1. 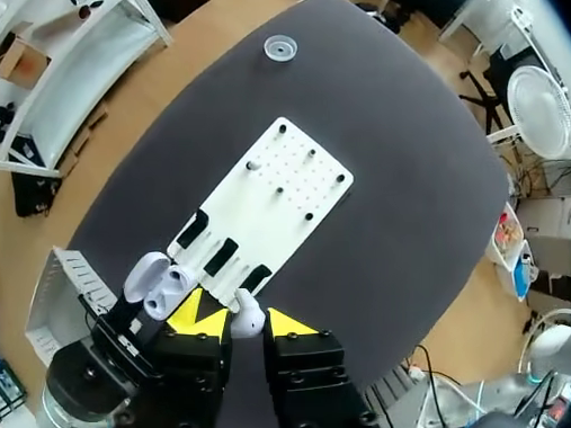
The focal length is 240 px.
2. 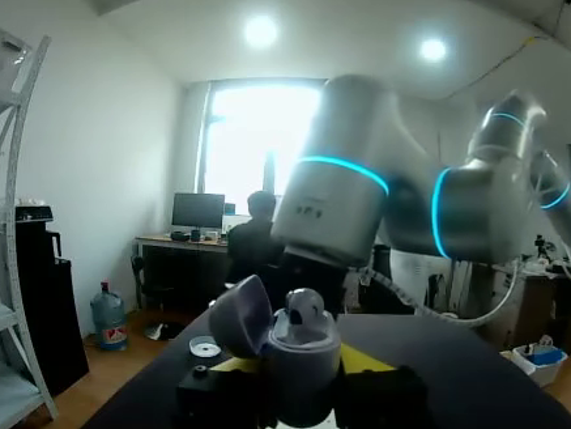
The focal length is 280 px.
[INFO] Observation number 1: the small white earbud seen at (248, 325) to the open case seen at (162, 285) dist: 9.4 centimetres
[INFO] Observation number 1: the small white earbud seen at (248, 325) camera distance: 9.8 centimetres
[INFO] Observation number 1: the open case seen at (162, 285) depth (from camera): 15.5 centimetres
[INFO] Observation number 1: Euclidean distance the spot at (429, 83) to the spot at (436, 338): 138.5 centimetres
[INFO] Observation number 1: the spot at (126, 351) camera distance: 15.5 centimetres
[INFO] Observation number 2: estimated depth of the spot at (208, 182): 293.7 centimetres
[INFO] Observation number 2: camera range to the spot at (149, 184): 245.8 centimetres
